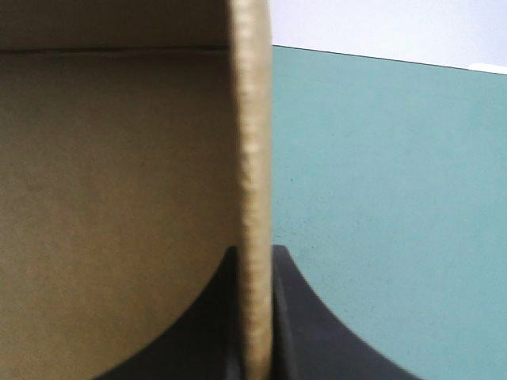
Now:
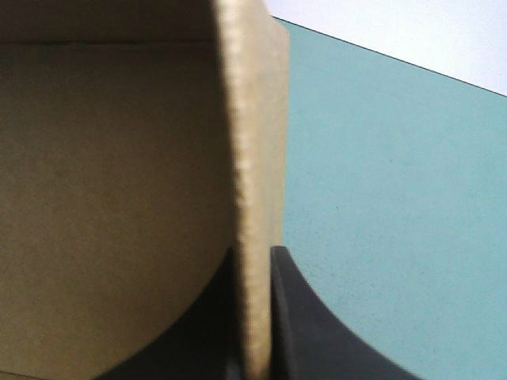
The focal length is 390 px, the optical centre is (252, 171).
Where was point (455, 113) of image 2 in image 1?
[380, 85]
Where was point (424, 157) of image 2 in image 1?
[357, 126]
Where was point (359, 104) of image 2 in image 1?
[297, 93]
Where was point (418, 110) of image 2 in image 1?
[348, 88]
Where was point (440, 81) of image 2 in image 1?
[365, 61]
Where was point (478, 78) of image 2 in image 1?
[398, 52]
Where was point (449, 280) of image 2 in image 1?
[390, 221]
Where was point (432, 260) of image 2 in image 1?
[373, 207]
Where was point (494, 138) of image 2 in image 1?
[417, 99]
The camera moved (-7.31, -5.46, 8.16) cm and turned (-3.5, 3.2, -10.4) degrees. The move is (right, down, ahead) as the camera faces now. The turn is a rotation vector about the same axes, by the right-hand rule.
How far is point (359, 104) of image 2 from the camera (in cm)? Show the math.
Same point in image 1: (297, 93)
Lens distortion: small
Without the rotation = (297, 93) rotated by (3.5, -3.2, 10.4) degrees = (291, 76)
Shift in x = 291 - 359 = -68 px
Pixels from centre = 291 - 252 = 39 px
Depth = (focal length · move right - pixels from centre · move ahead) / shift = (390 · (-7.31) - 39 · 8.16) / (-68) = (-2850.9 - 318.24) / (-68) = -3169.14 / (-68) = 46.6 cm
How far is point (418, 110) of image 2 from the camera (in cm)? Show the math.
Same point in image 1: (348, 88)
Lens distortion: small
Without the rotation = (348, 88) rotated by (3.5, -3.2, 10.4) degrees = (342, 81)
Shift in x = 342 - 418 = -76 px
Pixels from centre = 342 - 252 = 90 px
Depth = (focal length · move right - pixels from centre · move ahead) / shift = (390 · (-7.31) - 90 · 8.16) / (-76) = (-2850.9 - 734.4) / (-76) = -3585.3 / (-76) = 47.2 cm
